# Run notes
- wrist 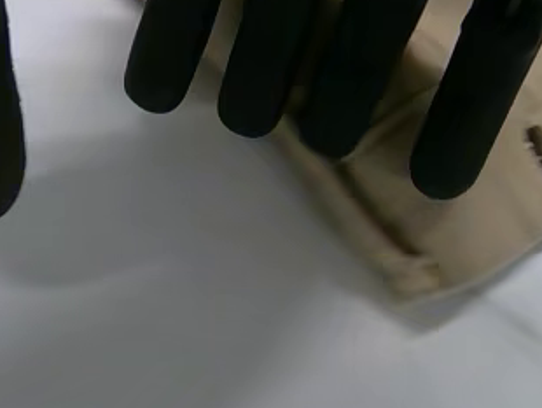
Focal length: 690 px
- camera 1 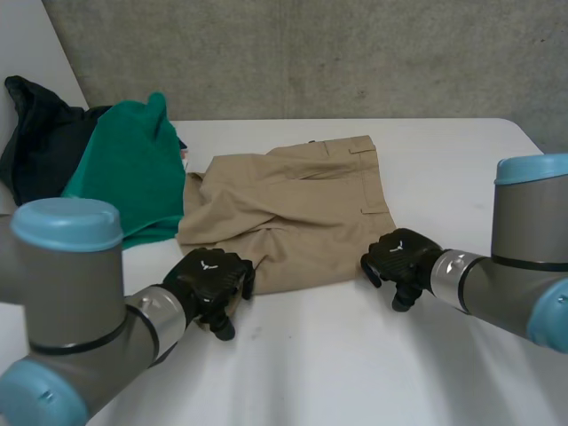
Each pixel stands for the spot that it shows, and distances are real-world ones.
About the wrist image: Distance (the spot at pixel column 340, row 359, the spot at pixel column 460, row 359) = 1.3 inches
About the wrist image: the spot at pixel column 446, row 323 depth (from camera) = 7.3 inches
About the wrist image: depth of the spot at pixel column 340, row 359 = 6.6 inches
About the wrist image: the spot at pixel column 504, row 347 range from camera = 7.4 inches
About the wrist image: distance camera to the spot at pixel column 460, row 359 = 7.1 inches
